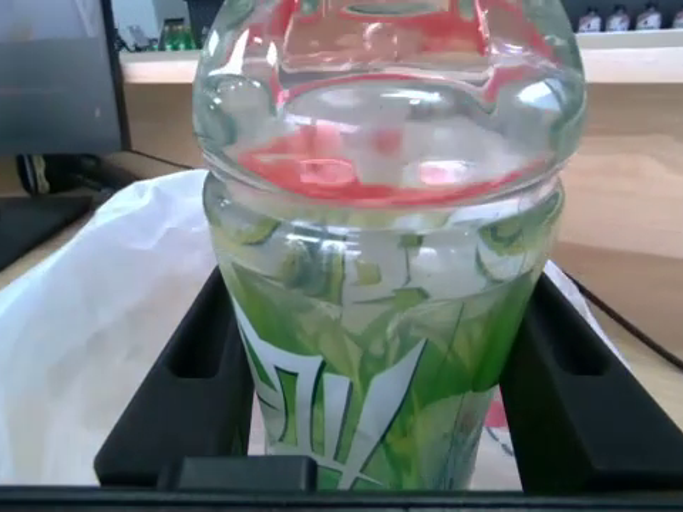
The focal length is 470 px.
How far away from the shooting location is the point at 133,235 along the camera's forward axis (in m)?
0.227

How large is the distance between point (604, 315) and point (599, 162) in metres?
0.126

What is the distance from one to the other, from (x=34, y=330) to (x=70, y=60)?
32.2cm

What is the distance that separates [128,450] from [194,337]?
2.7cm

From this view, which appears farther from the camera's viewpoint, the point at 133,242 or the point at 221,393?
the point at 133,242

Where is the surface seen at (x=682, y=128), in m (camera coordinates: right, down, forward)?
(0.249, -0.093, 0.342)

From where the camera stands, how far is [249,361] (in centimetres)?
9.1

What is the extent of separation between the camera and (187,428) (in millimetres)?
73

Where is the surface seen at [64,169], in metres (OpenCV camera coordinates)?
(-0.371, -0.115, 0.625)

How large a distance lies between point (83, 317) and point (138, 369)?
4.3 centimetres

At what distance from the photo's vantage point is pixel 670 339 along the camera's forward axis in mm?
307

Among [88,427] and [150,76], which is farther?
[150,76]

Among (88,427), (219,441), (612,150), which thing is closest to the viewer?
(219,441)

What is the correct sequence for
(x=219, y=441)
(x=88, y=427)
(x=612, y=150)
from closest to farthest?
(x=219, y=441)
(x=88, y=427)
(x=612, y=150)

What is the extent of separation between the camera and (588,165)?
382 millimetres

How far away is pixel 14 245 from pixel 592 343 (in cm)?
55.3

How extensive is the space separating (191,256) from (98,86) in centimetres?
26.9

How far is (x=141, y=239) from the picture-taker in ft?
0.756

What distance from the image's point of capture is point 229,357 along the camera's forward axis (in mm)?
87

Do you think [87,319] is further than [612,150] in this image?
No

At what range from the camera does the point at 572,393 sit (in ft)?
0.254

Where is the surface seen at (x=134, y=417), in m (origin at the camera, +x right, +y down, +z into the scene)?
(-0.033, 0.026, 0.074)

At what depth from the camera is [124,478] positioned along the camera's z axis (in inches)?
2.59
